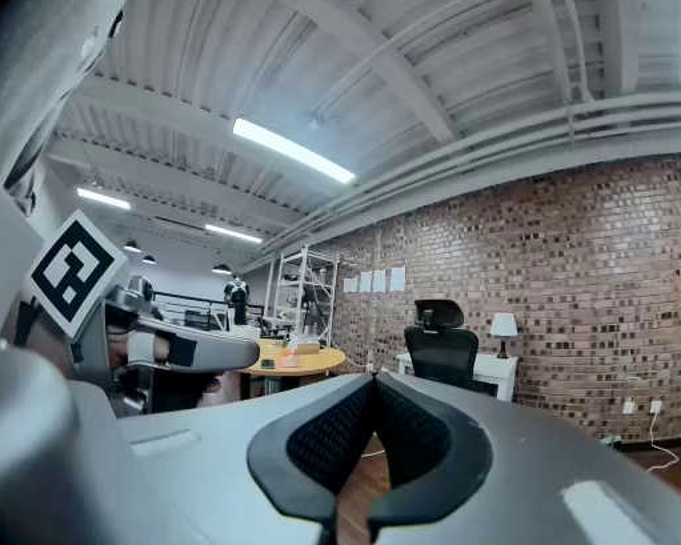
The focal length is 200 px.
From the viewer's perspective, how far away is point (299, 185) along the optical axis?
3.256 m

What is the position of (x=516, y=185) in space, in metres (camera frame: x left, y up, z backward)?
(-1.616, 0.840, -1.365)

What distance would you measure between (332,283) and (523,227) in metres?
2.714

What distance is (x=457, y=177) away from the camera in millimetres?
1894

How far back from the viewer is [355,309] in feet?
9.328

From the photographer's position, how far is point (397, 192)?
7.475 ft

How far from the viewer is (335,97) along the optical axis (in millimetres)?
1590

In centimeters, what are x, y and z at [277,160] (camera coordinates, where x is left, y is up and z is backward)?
(81.3, 139.2, -233.1)

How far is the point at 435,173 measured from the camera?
187.8 centimetres

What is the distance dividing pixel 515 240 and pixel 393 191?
1.492m

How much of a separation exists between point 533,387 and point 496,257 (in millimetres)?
1152

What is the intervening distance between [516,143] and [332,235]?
308.7 cm

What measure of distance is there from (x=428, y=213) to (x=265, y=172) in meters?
2.514

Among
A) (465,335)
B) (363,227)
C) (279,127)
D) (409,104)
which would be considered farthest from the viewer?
(363,227)

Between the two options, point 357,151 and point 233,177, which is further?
point 233,177

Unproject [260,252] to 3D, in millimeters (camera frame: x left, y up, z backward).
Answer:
(2233, 555, -5510)

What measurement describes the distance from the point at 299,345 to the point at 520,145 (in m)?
2.486

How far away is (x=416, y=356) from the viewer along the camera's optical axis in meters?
1.216

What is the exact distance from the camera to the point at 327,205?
3.004 m

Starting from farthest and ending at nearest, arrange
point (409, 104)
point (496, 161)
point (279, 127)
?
point (279, 127)
point (496, 161)
point (409, 104)

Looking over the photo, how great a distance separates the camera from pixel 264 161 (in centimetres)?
225.5

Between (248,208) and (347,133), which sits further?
(248,208)

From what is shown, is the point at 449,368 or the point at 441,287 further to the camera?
the point at 441,287
